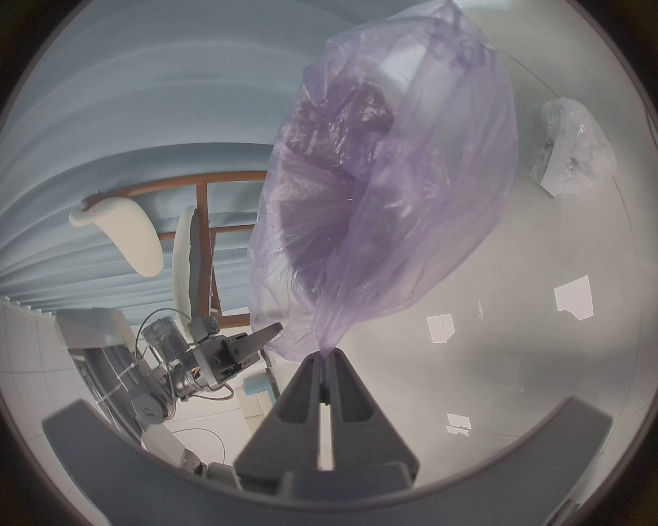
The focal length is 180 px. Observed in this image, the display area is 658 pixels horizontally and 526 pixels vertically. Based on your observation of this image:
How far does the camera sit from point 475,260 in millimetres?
233

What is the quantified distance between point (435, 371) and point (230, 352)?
0.377m

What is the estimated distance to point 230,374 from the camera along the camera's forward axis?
0.171m

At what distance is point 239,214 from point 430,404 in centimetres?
87.0

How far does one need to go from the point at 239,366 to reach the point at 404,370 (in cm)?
37.5

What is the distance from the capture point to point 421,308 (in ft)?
1.095

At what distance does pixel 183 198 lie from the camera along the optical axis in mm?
480

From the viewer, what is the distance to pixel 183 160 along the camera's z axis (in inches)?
13.15

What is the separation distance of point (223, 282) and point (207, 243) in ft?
2.873

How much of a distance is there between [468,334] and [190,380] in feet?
1.420

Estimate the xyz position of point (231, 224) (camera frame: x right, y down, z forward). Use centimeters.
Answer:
(-41.0, -16.5, 68.6)

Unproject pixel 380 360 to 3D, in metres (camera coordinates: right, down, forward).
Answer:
(0.146, 0.269, 0.448)

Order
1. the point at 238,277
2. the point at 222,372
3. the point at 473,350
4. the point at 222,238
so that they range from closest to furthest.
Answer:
the point at 222,372 < the point at 473,350 < the point at 222,238 < the point at 238,277

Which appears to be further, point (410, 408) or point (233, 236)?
point (233, 236)

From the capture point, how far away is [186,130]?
25.6 centimetres

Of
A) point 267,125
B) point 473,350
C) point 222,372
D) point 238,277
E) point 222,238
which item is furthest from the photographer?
point 238,277

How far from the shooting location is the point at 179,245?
30.6cm

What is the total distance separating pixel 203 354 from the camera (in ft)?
0.504

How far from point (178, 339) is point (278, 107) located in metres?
0.499

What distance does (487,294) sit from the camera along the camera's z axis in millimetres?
218

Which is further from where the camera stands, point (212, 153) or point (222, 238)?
point (222, 238)

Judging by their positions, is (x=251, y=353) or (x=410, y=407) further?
(x=410, y=407)

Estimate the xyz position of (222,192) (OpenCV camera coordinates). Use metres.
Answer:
(-0.367, -0.246, 0.539)
